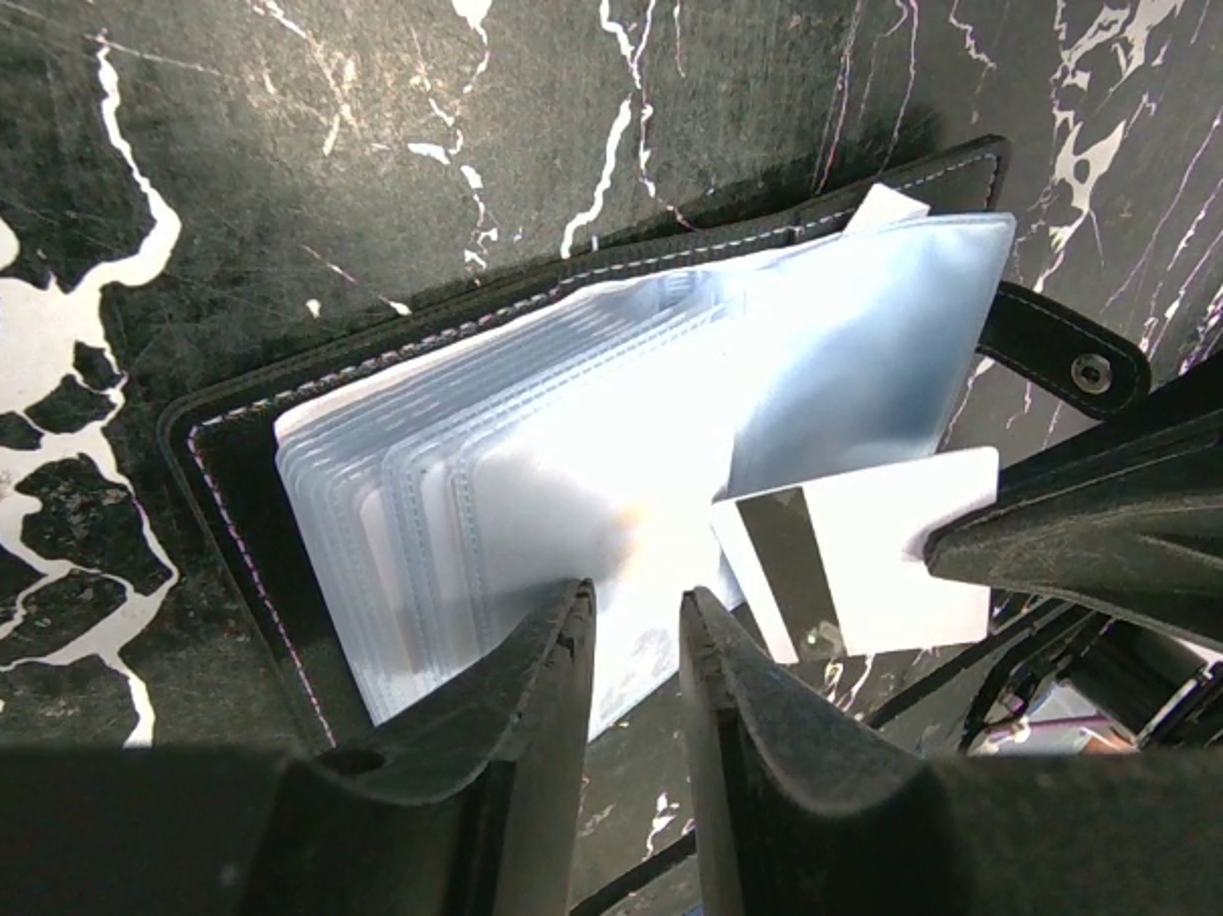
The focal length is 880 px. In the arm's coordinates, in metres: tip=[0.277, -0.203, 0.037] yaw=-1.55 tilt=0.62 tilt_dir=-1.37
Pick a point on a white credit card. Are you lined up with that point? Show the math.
White credit card: pixel (821, 536)
Spot straight below the gripper: (609, 575)
Gap right in the image: about 0.047 m
Gap up in the image: about -0.013 m, ignoring height (the point only appears above the landing spot because of the viewpoint)
Image right, in the arm's axes = (cos(yaw), sin(yaw)) = (cos(-1.55), sin(-1.55)) = (0.021, -1.000)
Image up, in the arm's axes = (-sin(yaw), cos(yaw)) = (1.000, 0.021)
Move = gap right * image right + gap up * image up = 0.047 * (0.021, -1.000) + (-0.013) * (1.000, 0.021) = (-0.012, -0.047) m
Goal = tip + move = (0.277, -0.203) + (-0.012, -0.047) = (0.265, -0.250) m
Distance to move = sqrt((-0.012)^2 + (-0.047)^2) = 0.049 m
Lined up (within 0.02 m)? 0.049 >= 0.02, so no
